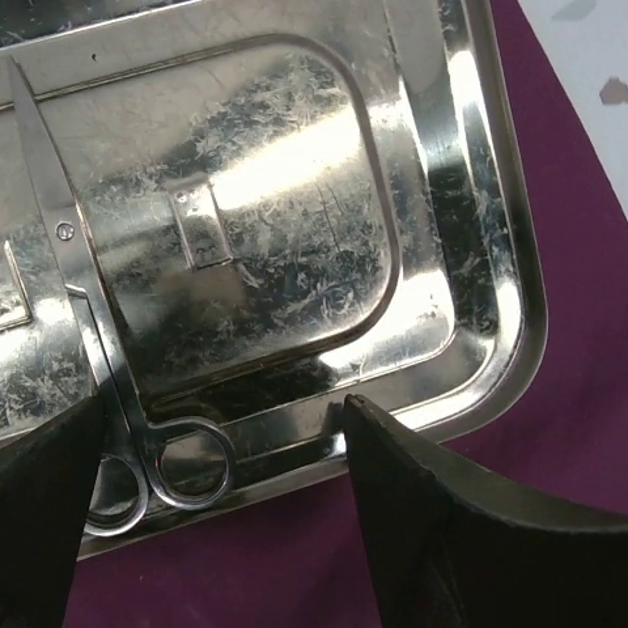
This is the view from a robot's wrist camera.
how much to nudge the hand left or right for the tray located at (454, 262)
[A] left by 6.9cm
[B] right by 6.9cm
=> B
